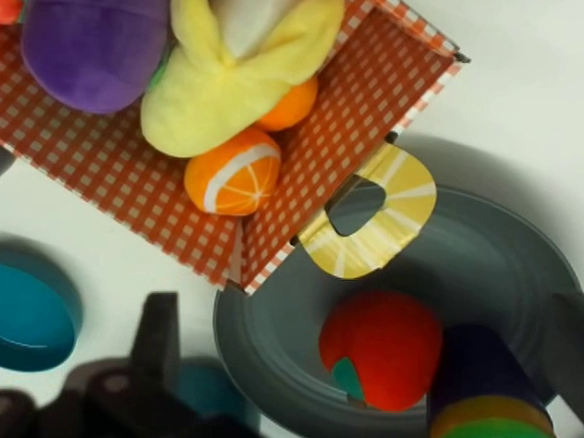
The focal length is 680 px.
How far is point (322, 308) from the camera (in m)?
0.498
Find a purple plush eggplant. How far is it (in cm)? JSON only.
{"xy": [95, 18], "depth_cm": 29.5}
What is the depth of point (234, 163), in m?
0.363
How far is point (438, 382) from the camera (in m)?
0.462
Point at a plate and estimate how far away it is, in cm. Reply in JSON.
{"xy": [520, 254], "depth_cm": 44.0}
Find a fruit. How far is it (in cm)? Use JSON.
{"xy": [382, 349], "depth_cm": 43.5}
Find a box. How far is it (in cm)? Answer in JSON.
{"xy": [67, 157], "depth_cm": 37.2}
